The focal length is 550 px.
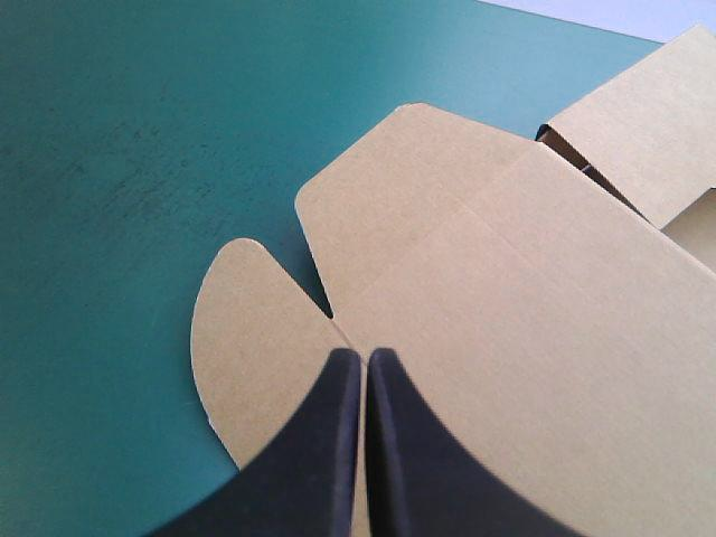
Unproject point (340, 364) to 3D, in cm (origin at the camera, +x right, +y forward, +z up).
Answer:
(-0.3, 10.9, -2.4)

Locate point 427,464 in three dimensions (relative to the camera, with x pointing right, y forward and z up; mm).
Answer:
(10, 76, -30)

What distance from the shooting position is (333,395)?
0.096m

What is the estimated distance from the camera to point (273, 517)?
62 millimetres

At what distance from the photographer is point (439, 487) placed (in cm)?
7.0

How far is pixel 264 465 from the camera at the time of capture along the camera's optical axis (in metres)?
0.075

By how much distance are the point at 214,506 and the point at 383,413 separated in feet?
0.110

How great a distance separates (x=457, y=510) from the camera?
6.5cm

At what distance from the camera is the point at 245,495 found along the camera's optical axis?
68 mm

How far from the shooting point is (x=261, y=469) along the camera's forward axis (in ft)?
0.245

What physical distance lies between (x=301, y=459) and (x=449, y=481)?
2.0cm

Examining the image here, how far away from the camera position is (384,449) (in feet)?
0.270

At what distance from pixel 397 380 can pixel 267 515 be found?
0.145 ft

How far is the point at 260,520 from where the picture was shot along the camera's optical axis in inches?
2.41

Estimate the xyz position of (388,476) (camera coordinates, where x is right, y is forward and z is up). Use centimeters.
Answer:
(0.4, 7.4, -3.1)
